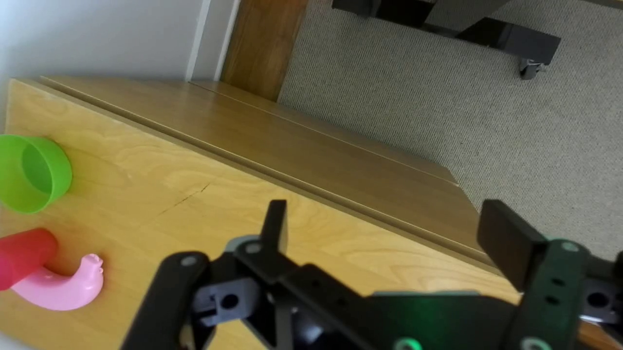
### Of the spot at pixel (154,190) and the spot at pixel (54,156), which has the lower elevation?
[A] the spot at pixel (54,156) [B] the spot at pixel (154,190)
B

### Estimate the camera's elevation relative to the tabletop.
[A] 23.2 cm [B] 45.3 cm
B

